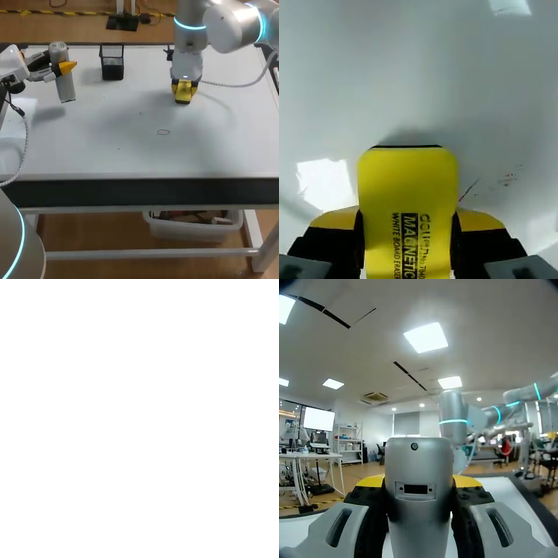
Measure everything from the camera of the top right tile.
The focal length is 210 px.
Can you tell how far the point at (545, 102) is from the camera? 13.2 centimetres
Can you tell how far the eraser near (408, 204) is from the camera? 9.3 centimetres
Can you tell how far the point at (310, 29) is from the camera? 11.8 centimetres
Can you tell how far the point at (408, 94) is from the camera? 12.6 centimetres
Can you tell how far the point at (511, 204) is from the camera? 13.5 centimetres
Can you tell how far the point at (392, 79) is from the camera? 12.5 centimetres
